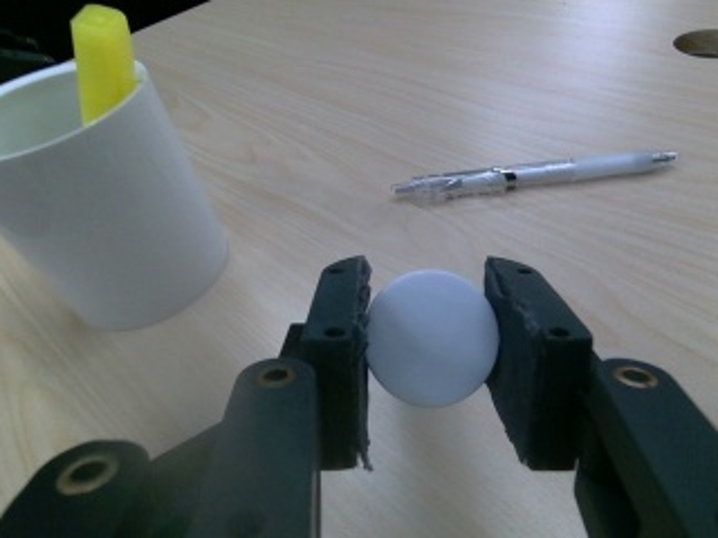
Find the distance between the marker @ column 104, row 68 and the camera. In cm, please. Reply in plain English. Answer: 18.1 centimetres, roughly.
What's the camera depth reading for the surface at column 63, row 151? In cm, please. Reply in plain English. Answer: Roughly 17.3 centimetres.
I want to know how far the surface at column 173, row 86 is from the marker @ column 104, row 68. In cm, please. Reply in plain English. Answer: Just about 28.8 centimetres.
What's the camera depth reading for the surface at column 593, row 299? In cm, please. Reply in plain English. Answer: The camera is 19.8 centimetres from the surface at column 593, row 299.
